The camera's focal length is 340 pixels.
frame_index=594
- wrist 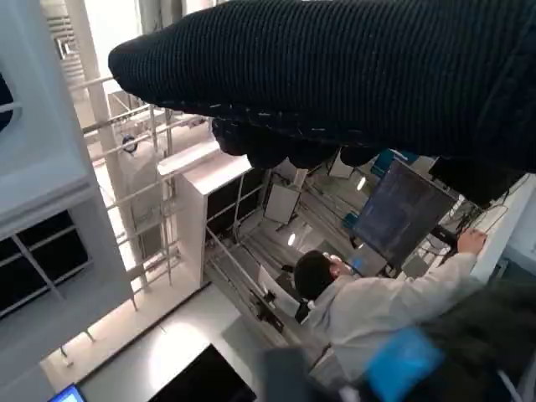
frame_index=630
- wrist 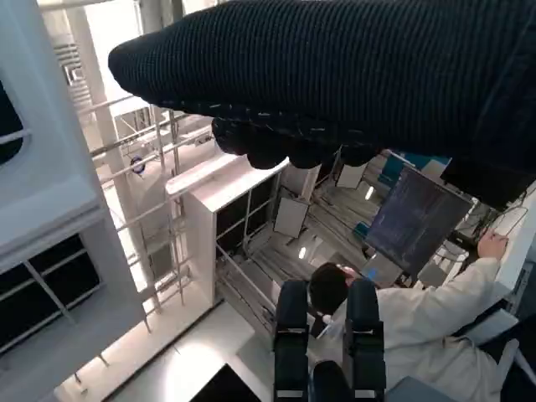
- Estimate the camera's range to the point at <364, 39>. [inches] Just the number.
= 2.6
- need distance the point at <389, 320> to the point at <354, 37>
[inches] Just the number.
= 37.5
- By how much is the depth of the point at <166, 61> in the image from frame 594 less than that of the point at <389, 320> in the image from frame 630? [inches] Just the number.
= 32.2
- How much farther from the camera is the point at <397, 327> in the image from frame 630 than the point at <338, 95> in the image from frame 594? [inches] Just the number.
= 32.5
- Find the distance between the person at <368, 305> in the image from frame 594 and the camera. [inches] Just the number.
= 42.8
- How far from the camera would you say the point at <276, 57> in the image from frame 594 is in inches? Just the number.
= 2.5
